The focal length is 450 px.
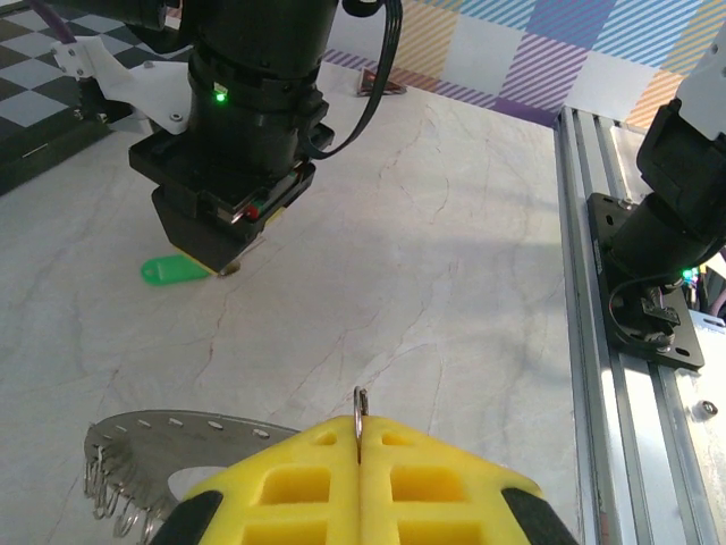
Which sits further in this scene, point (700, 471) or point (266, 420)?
point (700, 471)

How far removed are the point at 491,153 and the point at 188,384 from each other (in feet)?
1.308

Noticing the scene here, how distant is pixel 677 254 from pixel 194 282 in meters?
0.364

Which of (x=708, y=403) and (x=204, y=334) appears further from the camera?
(x=708, y=403)

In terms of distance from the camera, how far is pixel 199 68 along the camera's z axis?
192 mm

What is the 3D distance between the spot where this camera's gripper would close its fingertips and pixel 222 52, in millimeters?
162

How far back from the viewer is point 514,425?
28.0cm

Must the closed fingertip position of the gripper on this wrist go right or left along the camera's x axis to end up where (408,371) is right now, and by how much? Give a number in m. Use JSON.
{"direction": "right", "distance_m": 0.034}

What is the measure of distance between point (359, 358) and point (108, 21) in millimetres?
452

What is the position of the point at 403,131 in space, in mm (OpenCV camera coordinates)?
(52, -160, 499)

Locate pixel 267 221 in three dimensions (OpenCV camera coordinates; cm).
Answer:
(-4.9, -2.9, 24.5)

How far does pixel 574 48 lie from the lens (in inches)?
22.45

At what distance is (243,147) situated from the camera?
211 millimetres

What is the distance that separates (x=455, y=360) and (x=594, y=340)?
120 millimetres

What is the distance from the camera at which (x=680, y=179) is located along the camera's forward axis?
30.6cm

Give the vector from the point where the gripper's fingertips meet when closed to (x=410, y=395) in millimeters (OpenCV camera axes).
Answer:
(33, 42, 189)

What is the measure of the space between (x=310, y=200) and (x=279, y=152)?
17.3cm

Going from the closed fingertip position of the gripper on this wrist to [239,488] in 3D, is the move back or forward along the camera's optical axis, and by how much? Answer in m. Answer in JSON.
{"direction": "back", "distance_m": 0.028}

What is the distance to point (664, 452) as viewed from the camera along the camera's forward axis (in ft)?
0.933

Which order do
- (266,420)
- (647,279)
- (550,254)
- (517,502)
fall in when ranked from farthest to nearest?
(550,254), (647,279), (266,420), (517,502)

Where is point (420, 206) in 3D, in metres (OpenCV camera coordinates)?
(0.059, -0.063, 0.412)

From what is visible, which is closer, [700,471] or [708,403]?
[700,471]

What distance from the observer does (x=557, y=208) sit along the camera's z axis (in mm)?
449

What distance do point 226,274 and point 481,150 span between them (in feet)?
1.068

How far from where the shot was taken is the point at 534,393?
0.298 meters

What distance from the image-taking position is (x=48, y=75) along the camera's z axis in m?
0.381

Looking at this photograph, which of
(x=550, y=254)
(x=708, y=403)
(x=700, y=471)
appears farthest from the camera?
(x=550, y=254)
